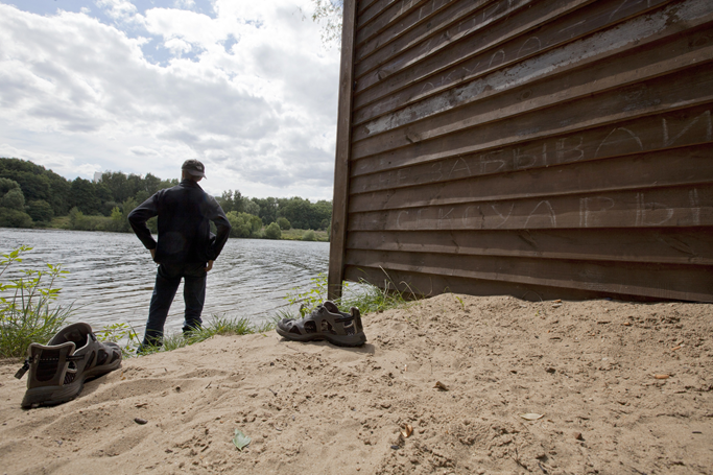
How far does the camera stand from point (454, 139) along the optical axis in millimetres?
3008

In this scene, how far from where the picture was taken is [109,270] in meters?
9.50

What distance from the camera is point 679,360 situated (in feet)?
4.65

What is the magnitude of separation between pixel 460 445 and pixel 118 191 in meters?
72.4

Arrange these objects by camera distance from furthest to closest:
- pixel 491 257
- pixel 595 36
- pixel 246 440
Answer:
pixel 491 257
pixel 595 36
pixel 246 440

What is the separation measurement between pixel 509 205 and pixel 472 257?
1.79ft

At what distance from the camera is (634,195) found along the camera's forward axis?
6.18 feet

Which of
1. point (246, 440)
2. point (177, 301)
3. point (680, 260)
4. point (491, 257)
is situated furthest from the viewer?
point (177, 301)

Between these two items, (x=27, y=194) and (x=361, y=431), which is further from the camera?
(x=27, y=194)

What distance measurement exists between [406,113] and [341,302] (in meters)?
2.24

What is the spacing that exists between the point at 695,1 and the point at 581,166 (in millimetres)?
924

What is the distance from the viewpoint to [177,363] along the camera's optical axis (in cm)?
203

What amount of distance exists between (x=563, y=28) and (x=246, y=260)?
1480 cm

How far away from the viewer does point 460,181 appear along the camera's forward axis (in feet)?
9.65

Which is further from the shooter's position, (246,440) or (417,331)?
(417,331)

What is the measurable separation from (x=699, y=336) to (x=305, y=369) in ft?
6.27

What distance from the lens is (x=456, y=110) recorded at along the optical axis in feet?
9.85

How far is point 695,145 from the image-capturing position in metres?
1.67

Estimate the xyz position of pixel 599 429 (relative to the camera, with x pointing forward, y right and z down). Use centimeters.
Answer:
(114, 86, 67)

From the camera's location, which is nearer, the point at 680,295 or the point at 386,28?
the point at 680,295

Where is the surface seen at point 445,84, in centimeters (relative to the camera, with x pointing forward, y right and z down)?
(313, 86, -149)

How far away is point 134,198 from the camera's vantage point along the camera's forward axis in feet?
170

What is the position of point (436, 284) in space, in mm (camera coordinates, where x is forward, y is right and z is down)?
(3131, 780, 451)
